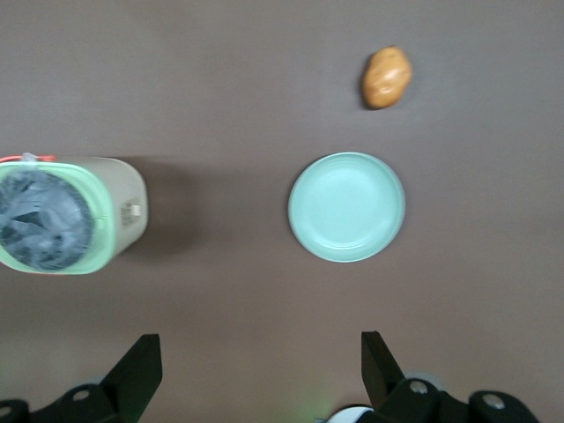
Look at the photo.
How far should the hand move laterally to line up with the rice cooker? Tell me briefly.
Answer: Should be 11.1in left.
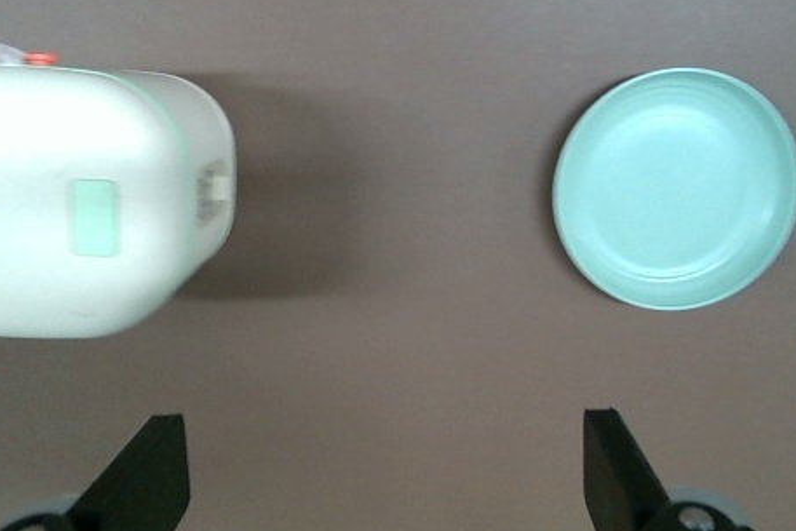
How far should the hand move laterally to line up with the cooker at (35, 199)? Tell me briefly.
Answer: Should be 8.4in left.
